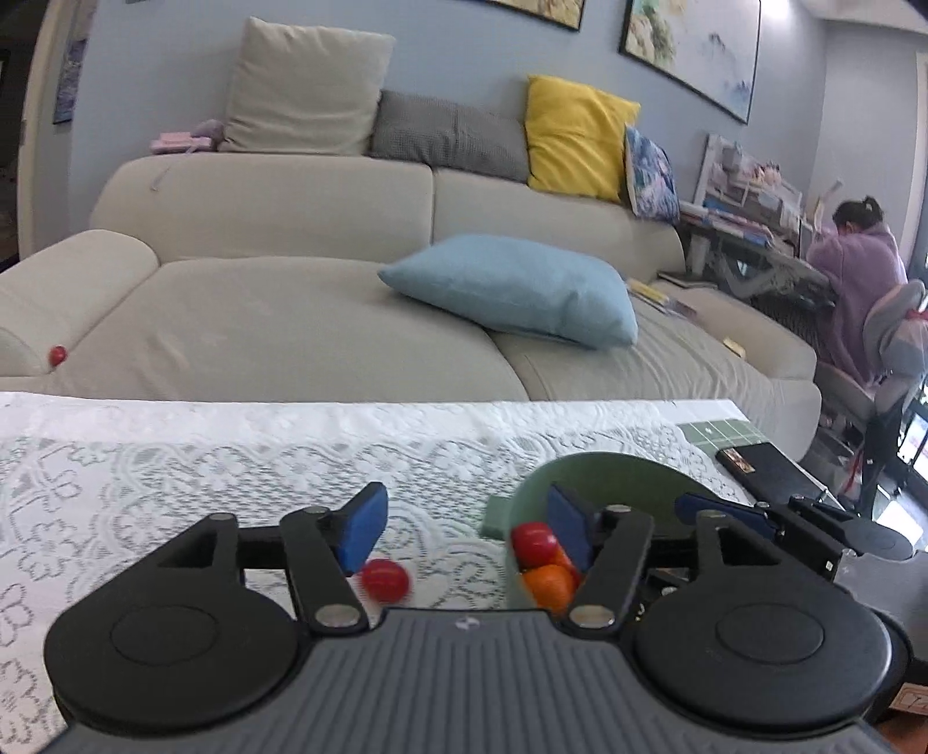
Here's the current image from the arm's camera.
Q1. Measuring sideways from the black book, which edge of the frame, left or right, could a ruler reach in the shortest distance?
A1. right

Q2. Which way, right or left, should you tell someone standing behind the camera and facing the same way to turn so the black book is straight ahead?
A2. right

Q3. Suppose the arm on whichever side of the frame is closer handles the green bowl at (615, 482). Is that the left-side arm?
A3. no

